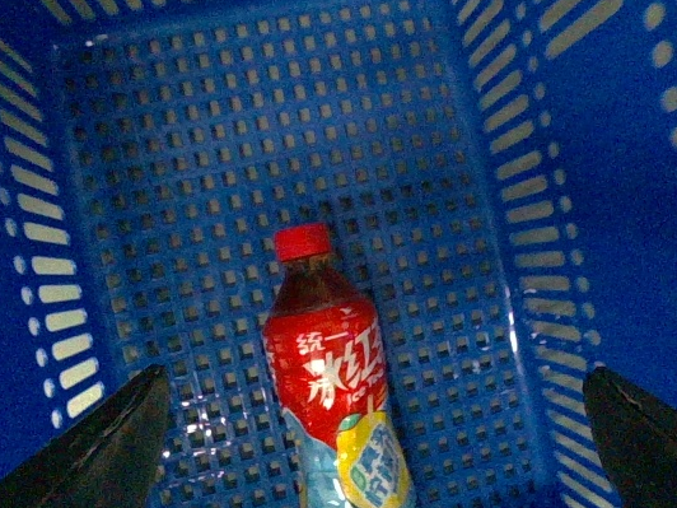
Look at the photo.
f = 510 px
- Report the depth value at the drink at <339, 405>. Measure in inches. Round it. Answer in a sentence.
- The distance between the lens and the drink at <339, 405> is 10 in.
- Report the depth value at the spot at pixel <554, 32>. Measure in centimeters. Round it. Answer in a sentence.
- Looking through the camera, the spot at pixel <554, 32> is about 26 cm away.
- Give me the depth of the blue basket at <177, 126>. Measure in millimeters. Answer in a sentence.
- Measured from the camera, the blue basket at <177, 126> is 322 mm away.
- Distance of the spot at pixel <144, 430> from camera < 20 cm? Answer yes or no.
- Yes.
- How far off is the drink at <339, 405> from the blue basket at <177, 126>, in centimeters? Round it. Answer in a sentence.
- The distance from the blue basket at <177, 126> to the drink at <339, 405> is 20 cm.
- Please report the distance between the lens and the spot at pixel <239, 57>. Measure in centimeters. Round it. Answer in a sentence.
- The distance between the lens and the spot at pixel <239, 57> is 33 cm.
